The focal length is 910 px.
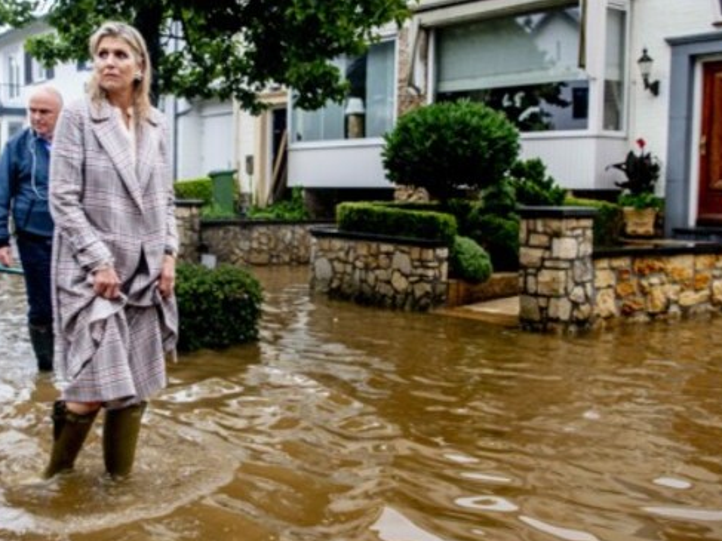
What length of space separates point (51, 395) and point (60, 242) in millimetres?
2265

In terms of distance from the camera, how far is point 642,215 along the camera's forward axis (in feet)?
42.8

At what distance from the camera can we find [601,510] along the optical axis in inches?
145

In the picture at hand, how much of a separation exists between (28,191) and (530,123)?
10451mm

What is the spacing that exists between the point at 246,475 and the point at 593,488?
150cm

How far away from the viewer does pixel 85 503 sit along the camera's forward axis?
3.50 m

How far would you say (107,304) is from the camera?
3.37 m

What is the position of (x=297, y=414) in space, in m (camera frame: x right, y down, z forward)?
(-0.36, 0.81, 5.14)

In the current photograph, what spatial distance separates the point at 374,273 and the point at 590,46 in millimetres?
5529

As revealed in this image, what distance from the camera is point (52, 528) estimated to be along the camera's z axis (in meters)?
3.27

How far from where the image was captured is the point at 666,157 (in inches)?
522

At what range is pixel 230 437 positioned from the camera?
15.2 feet

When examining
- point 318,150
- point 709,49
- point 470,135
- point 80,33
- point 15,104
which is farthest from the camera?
point 15,104

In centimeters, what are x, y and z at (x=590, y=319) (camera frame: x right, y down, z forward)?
(207, 44, 834)

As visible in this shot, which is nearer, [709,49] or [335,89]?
[335,89]

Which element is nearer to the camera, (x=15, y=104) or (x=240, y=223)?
(x=240, y=223)

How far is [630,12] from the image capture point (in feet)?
45.1

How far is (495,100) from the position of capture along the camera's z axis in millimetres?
15435

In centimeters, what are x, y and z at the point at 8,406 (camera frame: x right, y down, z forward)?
(-202, 78, 514)

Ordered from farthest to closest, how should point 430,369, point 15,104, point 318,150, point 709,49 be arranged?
point 15,104 → point 318,150 → point 709,49 → point 430,369

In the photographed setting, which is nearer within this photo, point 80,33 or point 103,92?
point 103,92

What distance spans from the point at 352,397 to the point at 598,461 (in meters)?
1.69

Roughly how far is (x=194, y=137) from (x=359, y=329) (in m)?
17.3
